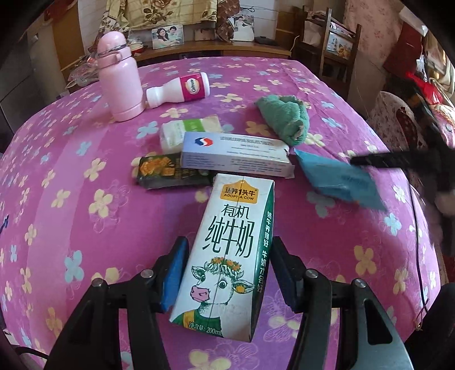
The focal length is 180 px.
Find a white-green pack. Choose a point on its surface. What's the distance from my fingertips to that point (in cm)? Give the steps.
Where the fingertips would meet: at (226, 241), depth ≈ 13.1 cm
White-green pack: at (218, 301), depth ≈ 8.0 cm
Ahead = object depth - fingertip depth = 8.0 - 13.1 = -5.1 cm
Right of the fingertips ≈ -0.4 cm
Down from the fingertips ≈ 2.1 cm
Straight-line distance = sqrt(ahead^2 + right^2 + down^2) = sqrt((-5.1)^2 + (-0.4)^2 + 2.1^2) = 5.5 cm
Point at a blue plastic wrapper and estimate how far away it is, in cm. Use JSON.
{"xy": [335, 179], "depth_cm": 16.3}
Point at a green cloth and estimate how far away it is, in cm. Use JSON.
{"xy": [285, 113], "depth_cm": 19.3}
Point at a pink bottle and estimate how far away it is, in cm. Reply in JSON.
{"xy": [190, 88], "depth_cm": 24.7}
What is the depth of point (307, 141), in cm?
22.8
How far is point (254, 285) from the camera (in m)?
0.09
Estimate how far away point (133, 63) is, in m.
0.19
